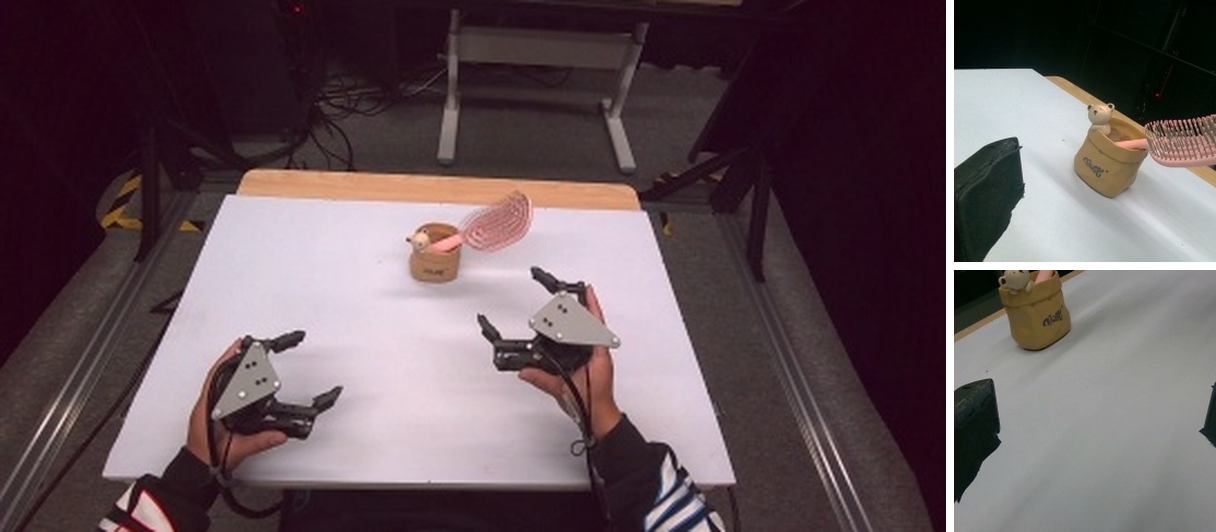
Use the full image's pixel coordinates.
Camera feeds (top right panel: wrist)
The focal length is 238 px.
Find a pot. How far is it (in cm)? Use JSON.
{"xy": [1110, 164], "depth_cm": 27.6}
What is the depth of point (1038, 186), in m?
0.28
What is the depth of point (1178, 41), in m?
1.82
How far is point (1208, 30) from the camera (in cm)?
155.8
